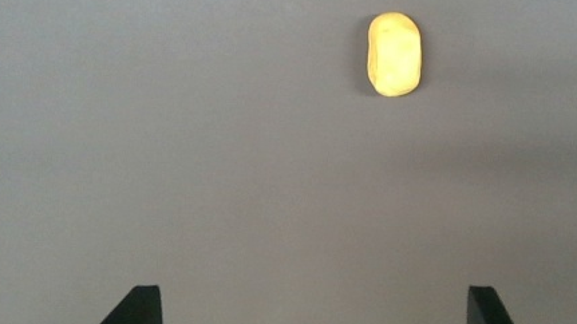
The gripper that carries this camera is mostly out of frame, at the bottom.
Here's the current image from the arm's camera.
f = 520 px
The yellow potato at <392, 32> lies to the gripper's right.
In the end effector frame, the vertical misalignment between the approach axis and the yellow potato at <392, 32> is 4.9 in up.
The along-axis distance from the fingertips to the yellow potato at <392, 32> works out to 15.6 in.
